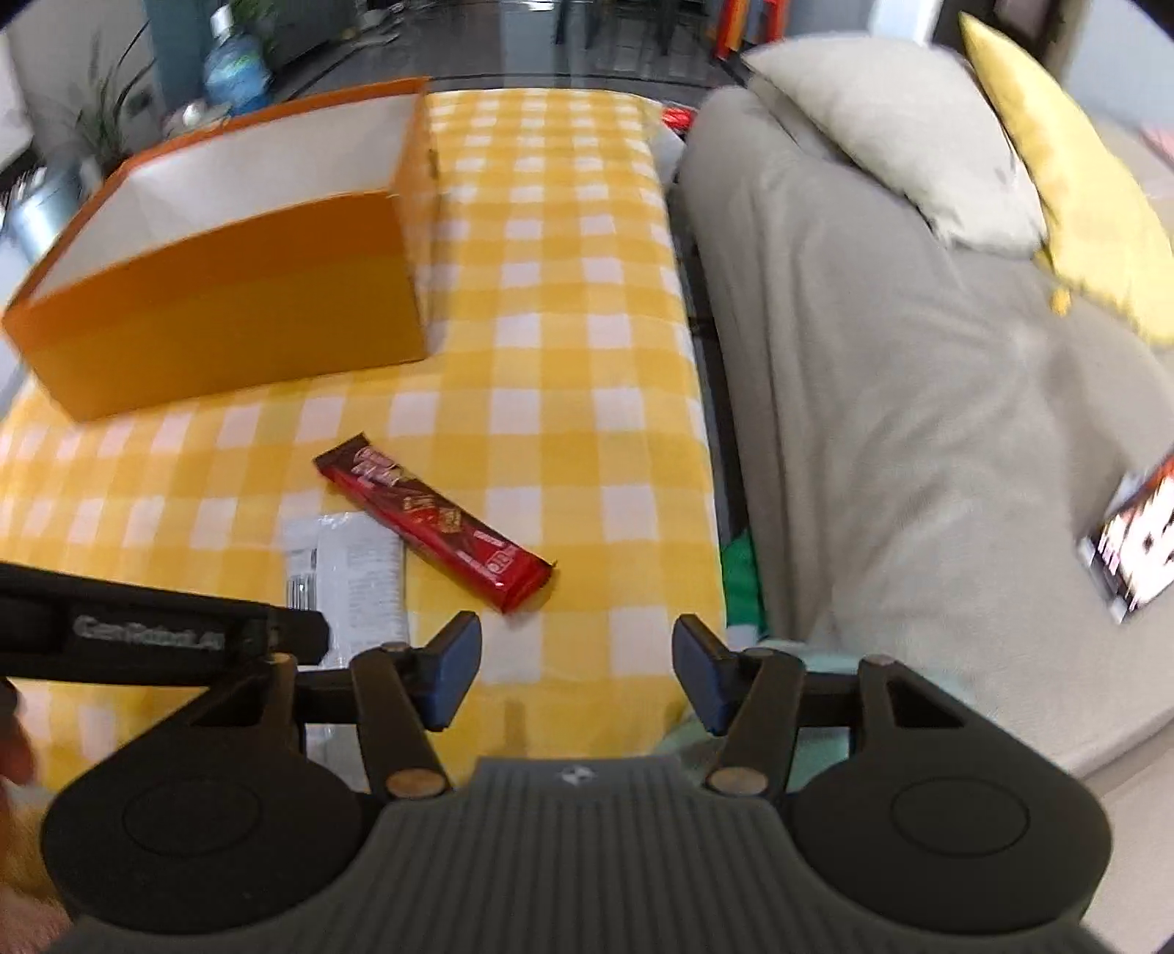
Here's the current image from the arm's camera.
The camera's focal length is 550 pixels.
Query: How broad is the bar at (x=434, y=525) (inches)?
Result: That'd be about 1.1 in.
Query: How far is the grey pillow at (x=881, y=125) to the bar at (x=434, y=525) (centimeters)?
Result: Around 62.8 cm.
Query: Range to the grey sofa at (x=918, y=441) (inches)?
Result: It's about 13.4 in away.
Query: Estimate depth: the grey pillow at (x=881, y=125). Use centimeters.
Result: Roughly 44.7 cm from the viewpoint.
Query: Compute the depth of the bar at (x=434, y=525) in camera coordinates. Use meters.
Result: The depth is 0.237 m.
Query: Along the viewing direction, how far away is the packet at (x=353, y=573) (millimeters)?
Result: 232 mm from the camera.
